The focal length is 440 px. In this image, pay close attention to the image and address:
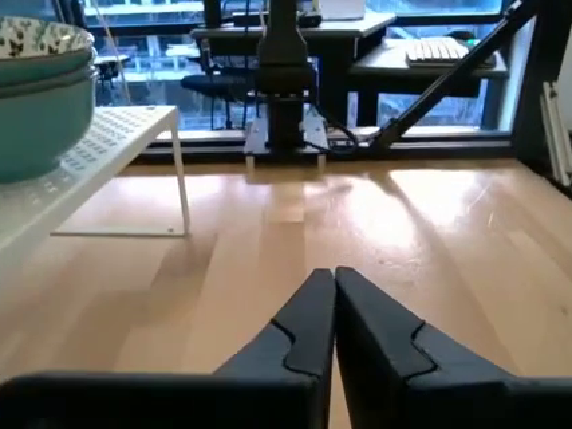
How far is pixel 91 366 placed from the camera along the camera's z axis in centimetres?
31.0

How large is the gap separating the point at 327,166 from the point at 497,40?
288 mm

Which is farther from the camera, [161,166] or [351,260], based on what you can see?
[161,166]

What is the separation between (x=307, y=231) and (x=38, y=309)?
0.879ft

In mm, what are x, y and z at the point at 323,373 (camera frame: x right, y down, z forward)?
(5, 22, 60)

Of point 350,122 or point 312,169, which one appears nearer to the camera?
point 312,169

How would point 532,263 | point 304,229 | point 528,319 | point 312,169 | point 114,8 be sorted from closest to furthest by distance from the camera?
1. point 528,319
2. point 532,263
3. point 304,229
4. point 312,169
5. point 114,8

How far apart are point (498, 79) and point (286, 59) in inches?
23.53

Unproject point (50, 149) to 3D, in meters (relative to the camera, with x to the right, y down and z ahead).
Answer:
(-0.137, -0.038, 0.250)

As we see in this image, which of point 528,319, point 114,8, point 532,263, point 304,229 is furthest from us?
point 114,8

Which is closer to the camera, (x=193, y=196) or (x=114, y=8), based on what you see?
(x=193, y=196)

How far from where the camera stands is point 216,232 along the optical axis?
19.07 inches

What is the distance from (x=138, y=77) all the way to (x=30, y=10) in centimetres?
79.5

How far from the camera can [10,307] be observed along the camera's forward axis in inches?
14.59

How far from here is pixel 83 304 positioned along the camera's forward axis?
14.70 inches

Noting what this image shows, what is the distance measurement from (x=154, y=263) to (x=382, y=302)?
380mm

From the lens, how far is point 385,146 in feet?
2.169

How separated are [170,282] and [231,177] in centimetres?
25.3

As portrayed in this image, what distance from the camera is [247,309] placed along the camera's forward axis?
365 millimetres

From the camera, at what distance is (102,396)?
3.5cm

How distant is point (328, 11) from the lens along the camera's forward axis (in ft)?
4.358

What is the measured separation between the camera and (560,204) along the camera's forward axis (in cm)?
52.5

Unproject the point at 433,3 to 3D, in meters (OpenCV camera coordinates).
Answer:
(1.019, -1.462, 2.985)
